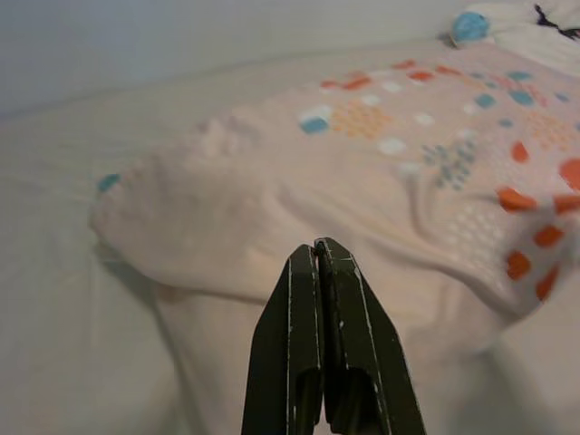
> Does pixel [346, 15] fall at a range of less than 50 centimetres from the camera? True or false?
false
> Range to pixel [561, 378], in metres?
around 0.360 metres
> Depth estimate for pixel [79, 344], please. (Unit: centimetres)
around 43.1 centimetres
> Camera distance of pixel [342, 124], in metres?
around 0.357 metres
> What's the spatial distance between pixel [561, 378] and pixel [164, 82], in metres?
around 0.835 metres
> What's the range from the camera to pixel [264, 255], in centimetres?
around 28.8 centimetres
